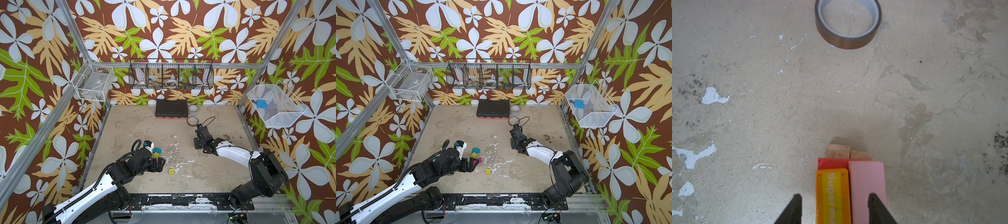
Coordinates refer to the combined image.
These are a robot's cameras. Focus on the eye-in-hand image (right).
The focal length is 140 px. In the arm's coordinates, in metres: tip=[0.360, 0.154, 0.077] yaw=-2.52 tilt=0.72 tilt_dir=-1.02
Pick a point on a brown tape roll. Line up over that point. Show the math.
Brown tape roll: pixel (847, 23)
Going straight down, the gripper lands at: (830, 195)
Error right in the picture ≈ 0.025 m
Error up in the picture ≈ 0.207 m
Picture right, in the arm's axes = (cos(yaw), sin(yaw)) = (cos(-2.52), sin(-2.52)) = (-0.813, -0.582)
Picture up, in the arm's axes = (-sin(yaw), cos(yaw)) = (0.582, -0.813)
Move = error right × picture right + error up × picture up = 0.025 × (-0.813, -0.582) + 0.207 × (0.582, -0.813) = (0.100, -0.183) m
New position = tip + move = (0.360, 0.154) + (0.100, -0.183) = (0.460, -0.029) m
Length of the move = √(0.100² + (-0.183)²) = 0.209 m
Lined up to begin with (within 0.02 m)? 0.209 ≥ 0.02, so no
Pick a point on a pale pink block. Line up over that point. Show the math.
Pale pink block: pixel (867, 188)
Going straight down, the gripper lands at: (830, 195)
Error right in the picture ≈ 0.030 m
Error up in the picture ≈ 0.004 m
Picture right, in the arm's axes = (cos(yaw), sin(yaw)) = (cos(-2.52), sin(-2.52)) = (-0.813, -0.582)
Picture up, in the arm's axes = (-sin(yaw), cos(yaw)) = (0.582, -0.813)
Move = error right × picture right + error up × picture up = 0.030 × (-0.813, -0.582) + 0.004 × (0.582, -0.813) = (-0.022, -0.021) m
New position = tip + move = (0.360, 0.154) + (-0.022, -0.021) = (0.338, 0.133) m
Length of the move = √((-0.022)² + (-0.021)²) = 0.030 m
Lined up to begin with (within 0.02 m)? 0.030 ≥ 0.02, so no
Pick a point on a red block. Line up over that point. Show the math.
Red block: pixel (829, 164)
Going straight down, the gripper lands at: (830, 195)
Error right in the picture ≈ -0.001 m
Error up in the picture ≈ 0.023 m
Picture right, in the arm's axes = (cos(yaw), sin(yaw)) = (cos(-2.52), sin(-2.52)) = (-0.813, -0.582)
Picture up, in the arm's axes = (-sin(yaw), cos(yaw)) = (0.582, -0.813)
Move = error right × picture right + error up × picture up = -0.001 × (-0.813, -0.582) + 0.023 × (0.582, -0.813) = (0.014, -0.018) m
New position = tip + move = (0.360, 0.154) + (0.014, -0.018) = (0.374, 0.136) m
Length of the move = √(0.014² + (-0.018)²) = 0.023 m
Lined up to begin with (within 0.02 m)? 0.023 ≥ 0.02, so no
